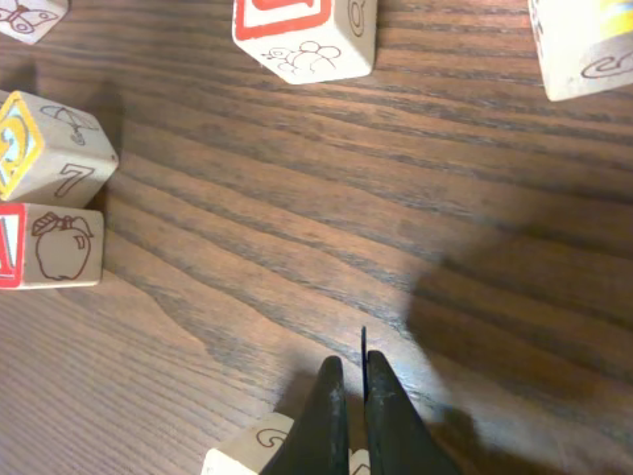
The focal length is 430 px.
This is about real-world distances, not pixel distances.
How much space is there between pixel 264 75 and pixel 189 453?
13.4 cm

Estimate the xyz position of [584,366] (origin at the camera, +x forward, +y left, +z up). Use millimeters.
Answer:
(99, -65, -31)

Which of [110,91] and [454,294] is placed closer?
[454,294]

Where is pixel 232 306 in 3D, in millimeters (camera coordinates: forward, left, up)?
(148, 28, -24)

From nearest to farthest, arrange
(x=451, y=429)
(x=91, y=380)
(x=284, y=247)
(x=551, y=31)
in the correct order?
(x=551, y=31), (x=451, y=429), (x=284, y=247), (x=91, y=380)

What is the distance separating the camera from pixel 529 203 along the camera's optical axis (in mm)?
106

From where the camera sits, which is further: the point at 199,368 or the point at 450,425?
the point at 199,368

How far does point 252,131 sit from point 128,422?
0.120 meters

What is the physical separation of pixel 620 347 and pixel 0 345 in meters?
0.248

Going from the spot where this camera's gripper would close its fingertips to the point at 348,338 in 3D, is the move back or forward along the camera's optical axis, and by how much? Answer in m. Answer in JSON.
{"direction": "forward", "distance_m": 0.033}

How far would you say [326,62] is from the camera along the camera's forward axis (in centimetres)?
12.2

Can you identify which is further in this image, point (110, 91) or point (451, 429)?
point (110, 91)

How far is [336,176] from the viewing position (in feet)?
0.434

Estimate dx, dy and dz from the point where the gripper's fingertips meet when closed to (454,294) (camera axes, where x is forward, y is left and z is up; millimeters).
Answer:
(19, -32, 19)

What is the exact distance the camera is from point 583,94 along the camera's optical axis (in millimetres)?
101

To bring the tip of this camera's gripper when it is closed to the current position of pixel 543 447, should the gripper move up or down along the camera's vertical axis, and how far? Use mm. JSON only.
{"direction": "down", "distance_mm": 18}

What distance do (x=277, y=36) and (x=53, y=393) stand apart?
17.5cm

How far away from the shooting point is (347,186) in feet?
0.427

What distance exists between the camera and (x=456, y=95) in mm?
116

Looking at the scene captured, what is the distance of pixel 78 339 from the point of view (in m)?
0.184

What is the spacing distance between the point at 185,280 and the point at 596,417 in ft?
0.433

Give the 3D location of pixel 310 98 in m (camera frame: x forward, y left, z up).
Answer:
(0.138, 0.002, 0.045)

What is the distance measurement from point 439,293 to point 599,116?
5.9 cm

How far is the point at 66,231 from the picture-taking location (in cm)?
16.6

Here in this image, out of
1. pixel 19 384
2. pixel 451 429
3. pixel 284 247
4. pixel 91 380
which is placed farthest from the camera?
pixel 19 384

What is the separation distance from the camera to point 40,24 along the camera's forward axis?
0.200 m

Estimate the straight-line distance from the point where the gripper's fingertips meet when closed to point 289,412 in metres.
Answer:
0.048
